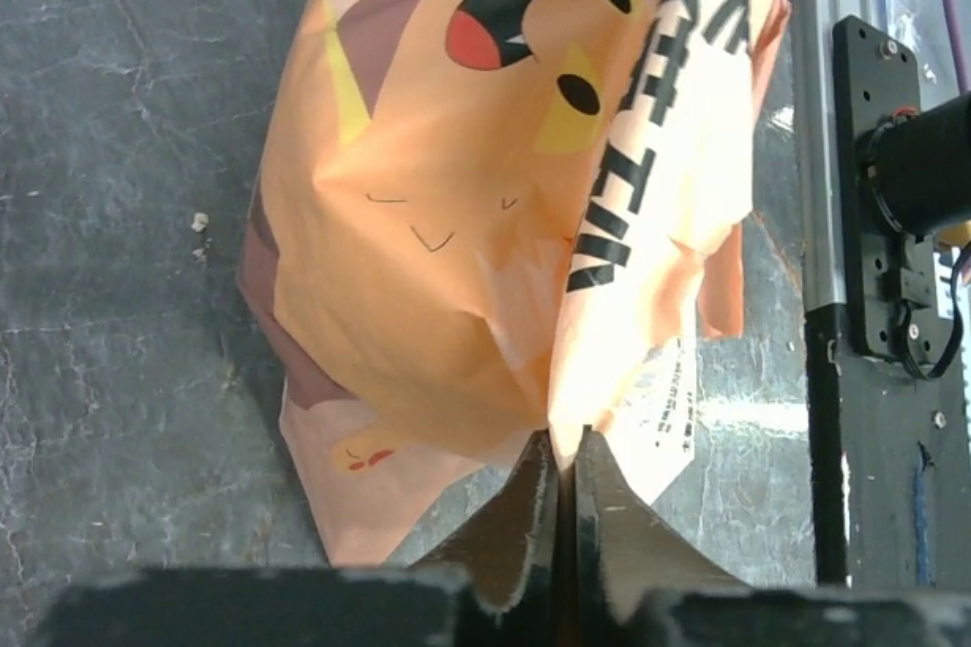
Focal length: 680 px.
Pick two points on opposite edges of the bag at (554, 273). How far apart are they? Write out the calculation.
True size ≈ 14.0 cm
Edge pixels: (239, 273), (741, 273)
Apparent size = 741 − 239 = 502 px
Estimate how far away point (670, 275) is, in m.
0.13
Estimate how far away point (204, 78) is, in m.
0.21
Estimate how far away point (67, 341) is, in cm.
18.2
